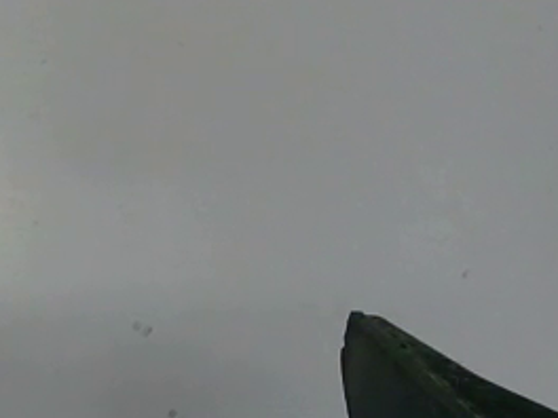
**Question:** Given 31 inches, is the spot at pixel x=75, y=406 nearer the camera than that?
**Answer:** Yes.

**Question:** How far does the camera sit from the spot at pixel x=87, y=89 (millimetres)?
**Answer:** 363 millimetres or so.

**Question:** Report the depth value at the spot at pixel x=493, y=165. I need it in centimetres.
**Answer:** I'd say 43.8 centimetres.

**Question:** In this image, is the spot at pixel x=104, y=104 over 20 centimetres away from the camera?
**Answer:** Yes.

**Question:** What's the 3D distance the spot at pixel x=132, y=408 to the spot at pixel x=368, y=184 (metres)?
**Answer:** The distance is about 0.155 metres.

